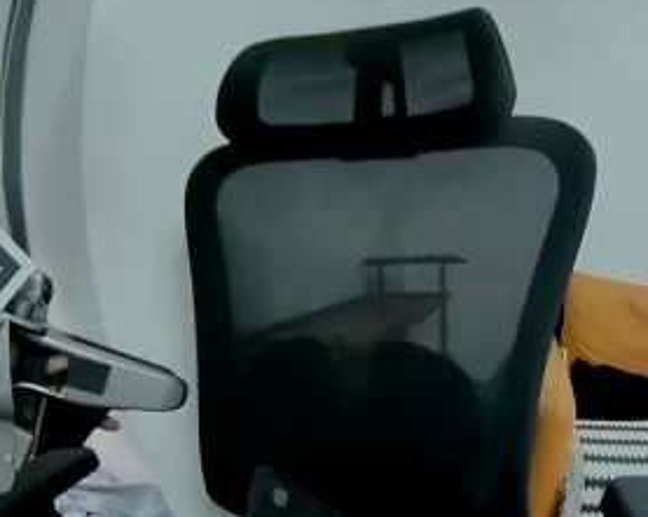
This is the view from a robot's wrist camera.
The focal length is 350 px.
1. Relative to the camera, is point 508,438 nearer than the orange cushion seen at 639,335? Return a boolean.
true
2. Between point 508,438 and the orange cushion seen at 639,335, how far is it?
94.7 cm
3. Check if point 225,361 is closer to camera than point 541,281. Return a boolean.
false
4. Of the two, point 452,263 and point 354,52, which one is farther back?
point 354,52
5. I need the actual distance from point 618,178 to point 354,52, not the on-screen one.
114.8 cm
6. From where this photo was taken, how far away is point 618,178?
103.1 cm
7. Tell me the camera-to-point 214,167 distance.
55.1 cm
